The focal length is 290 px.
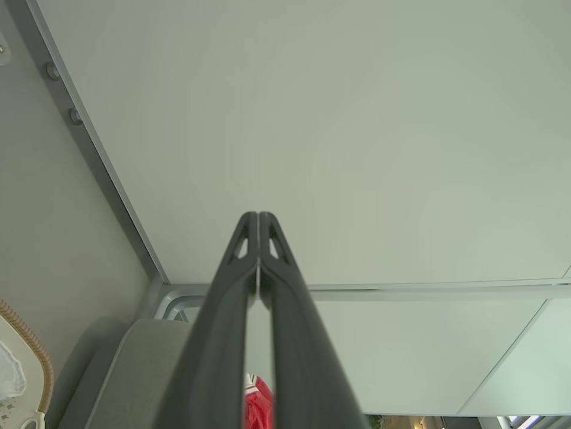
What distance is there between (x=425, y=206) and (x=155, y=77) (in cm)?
62.8

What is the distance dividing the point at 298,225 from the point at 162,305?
1.742 ft

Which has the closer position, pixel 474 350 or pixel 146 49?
pixel 146 49

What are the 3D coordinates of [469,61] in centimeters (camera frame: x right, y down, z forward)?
(30.2, -25.1, 49.4)

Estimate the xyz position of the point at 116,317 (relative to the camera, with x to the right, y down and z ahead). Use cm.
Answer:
(-45.1, 27.7, 72.9)

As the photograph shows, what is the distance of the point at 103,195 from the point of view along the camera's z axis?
27.52 inches

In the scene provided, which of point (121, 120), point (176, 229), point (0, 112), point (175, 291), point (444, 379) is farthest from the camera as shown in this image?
point (444, 379)

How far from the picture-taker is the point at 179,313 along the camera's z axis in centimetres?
93.8

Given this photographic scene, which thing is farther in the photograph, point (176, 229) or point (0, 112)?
point (176, 229)

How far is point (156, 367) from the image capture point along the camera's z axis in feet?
1.915

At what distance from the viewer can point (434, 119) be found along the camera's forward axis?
1.834 ft

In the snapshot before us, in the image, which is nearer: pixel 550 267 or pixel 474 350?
pixel 550 267

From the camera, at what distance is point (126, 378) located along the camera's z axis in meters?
0.564

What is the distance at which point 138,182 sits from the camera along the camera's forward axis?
654mm

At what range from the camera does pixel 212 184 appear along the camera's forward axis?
659 mm

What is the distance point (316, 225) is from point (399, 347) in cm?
59.6

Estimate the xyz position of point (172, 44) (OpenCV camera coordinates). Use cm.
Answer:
(-19.7, -30.1, 47.9)

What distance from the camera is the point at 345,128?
0.577m

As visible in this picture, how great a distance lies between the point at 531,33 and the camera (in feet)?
1.521

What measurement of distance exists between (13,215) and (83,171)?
0.673ft

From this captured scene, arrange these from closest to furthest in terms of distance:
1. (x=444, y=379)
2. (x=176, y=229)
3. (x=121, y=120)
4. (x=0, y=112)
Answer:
(x=0, y=112)
(x=121, y=120)
(x=176, y=229)
(x=444, y=379)

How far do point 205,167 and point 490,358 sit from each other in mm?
1122

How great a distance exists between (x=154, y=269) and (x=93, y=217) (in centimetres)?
32.8
